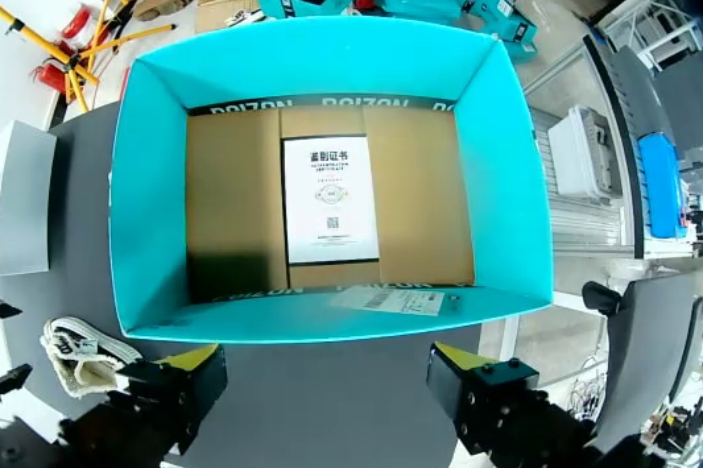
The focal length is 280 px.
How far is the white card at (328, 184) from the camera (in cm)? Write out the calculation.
True size ~ 16.5 cm
Edges: (326, 137), (333, 262)
Size in the image = sqrt((333 - 326)**2 + (262 - 137)**2) = 125 px
Depth = focal length * true size / size in the image = 280 * 16.5 / 125 = 37.0 cm
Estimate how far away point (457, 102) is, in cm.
31.8
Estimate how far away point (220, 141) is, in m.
0.34
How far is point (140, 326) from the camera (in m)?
0.22
